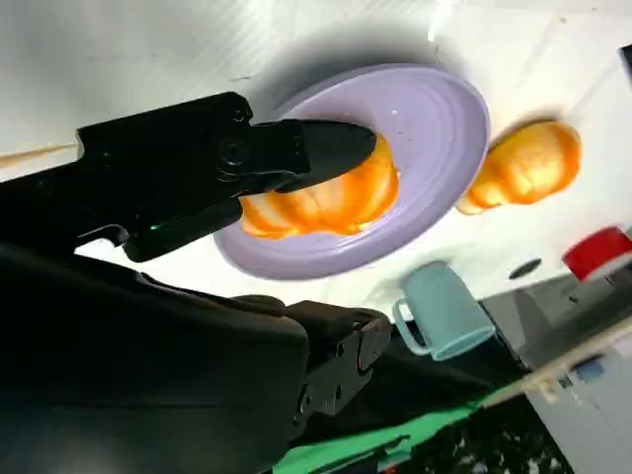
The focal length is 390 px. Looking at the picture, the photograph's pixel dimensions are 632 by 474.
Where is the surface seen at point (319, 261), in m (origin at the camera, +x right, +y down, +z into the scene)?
(0.002, 0.017, 0.325)

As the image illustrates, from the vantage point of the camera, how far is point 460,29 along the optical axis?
8.35 inches

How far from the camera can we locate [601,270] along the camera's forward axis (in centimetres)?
62.3

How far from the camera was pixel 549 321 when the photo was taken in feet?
5.534

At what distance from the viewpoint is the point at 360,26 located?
0.624 ft

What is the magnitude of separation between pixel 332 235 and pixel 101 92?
0.630 feet

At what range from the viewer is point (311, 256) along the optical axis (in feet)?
1.052

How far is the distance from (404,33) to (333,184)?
87mm

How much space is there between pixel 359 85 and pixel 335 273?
0.169 meters

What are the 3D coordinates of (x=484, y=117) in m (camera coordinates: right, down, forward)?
(0.105, -0.078, 0.241)

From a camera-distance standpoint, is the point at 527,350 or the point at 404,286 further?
the point at 527,350

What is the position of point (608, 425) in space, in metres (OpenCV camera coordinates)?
(1.365, 0.864, 1.791)

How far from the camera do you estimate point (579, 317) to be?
1.609 metres

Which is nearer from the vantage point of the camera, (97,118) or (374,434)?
(97,118)

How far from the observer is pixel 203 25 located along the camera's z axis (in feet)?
0.541

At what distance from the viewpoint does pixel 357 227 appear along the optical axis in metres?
0.250

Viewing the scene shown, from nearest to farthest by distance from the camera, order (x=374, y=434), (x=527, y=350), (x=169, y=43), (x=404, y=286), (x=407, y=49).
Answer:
(x=169, y=43), (x=407, y=49), (x=404, y=286), (x=374, y=434), (x=527, y=350)

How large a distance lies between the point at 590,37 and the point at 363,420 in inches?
31.51

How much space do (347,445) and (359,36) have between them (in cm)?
87.1

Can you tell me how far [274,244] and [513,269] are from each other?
1.503 ft

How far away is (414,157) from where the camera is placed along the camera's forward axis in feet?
0.920

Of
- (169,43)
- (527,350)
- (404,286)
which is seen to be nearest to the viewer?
(169,43)

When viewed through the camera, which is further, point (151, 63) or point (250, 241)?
point (250, 241)
